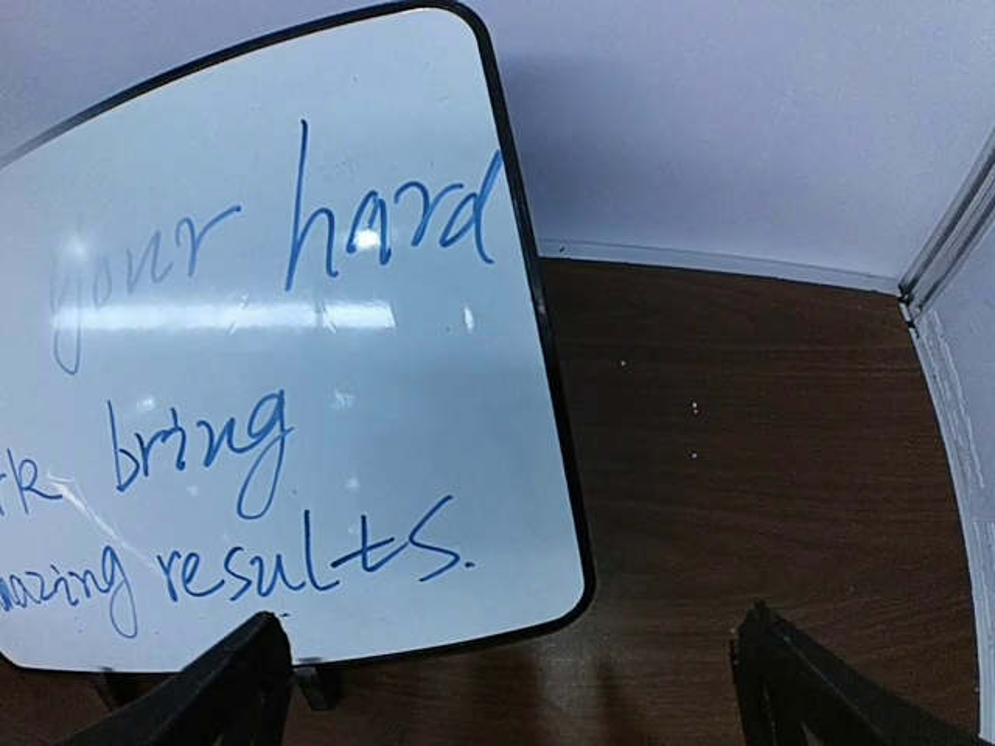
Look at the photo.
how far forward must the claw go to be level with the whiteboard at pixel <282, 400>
0.121m forward.
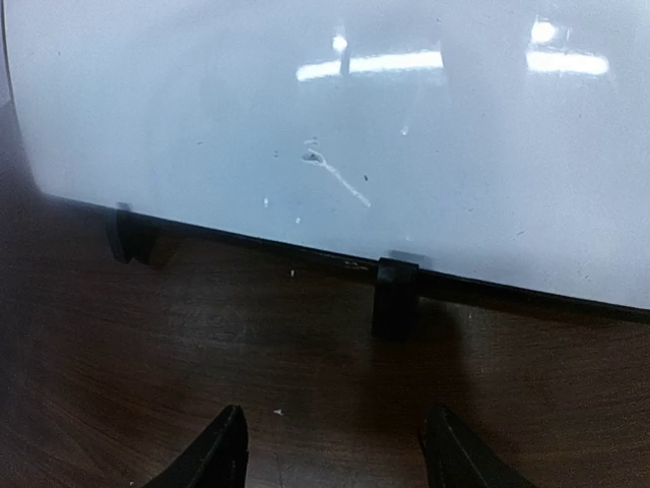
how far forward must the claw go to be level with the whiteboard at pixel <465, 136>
0.029m forward.
